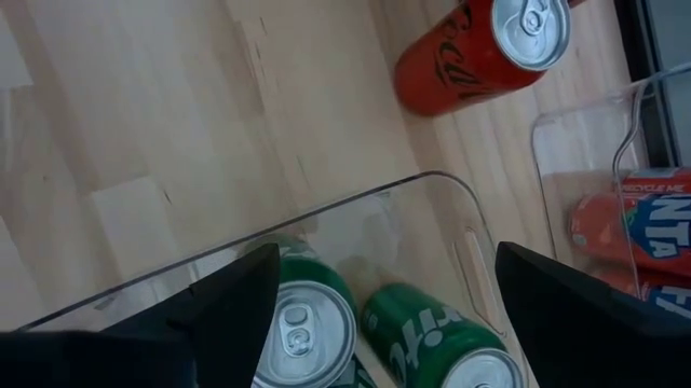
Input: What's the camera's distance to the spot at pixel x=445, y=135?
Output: The camera sees the spot at pixel x=445, y=135 at a depth of 320 millimeters.
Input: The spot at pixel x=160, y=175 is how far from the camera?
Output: From the viewpoint of this photo, the spot at pixel x=160, y=175 is 258 millimeters away.
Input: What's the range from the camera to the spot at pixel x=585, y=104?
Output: The depth of the spot at pixel x=585, y=104 is 364 millimeters.
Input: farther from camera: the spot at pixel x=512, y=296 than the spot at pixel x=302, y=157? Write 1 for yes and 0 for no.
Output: 0
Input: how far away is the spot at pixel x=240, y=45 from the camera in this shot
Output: In camera coordinates, the spot at pixel x=240, y=45 has a depth of 270 millimeters.
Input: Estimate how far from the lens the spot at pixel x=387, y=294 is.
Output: The spot at pixel x=387, y=294 lies at roughly 278 millimeters from the camera.
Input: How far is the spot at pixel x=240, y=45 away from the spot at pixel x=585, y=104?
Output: The actual distance between the spot at pixel x=240, y=45 and the spot at pixel x=585, y=104 is close to 344 millimeters.
